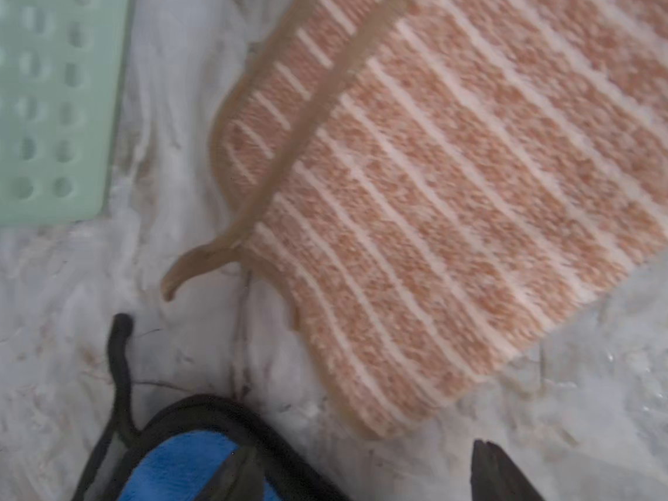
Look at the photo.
How far away from the viewer does the blue cloth at 177,484 sit (cm)?
Answer: Estimated at 17.6 cm.
Compare the point at 260,367 with the point at 476,361: which one is closer to the camera?
Answer: The point at 476,361, it seems.
What's the depth to the point at 480,456 (cm)?
Answer: Roughly 8.6 cm from the viewpoint.
If I'm looking through this camera, how far away is the point at 625,161 (cm)?
Answer: 11.0 cm from the camera.
how far away is the point at 474,330 from the camera in this shot
Give it in cm.
Answer: Roughly 13.6 cm from the viewpoint.
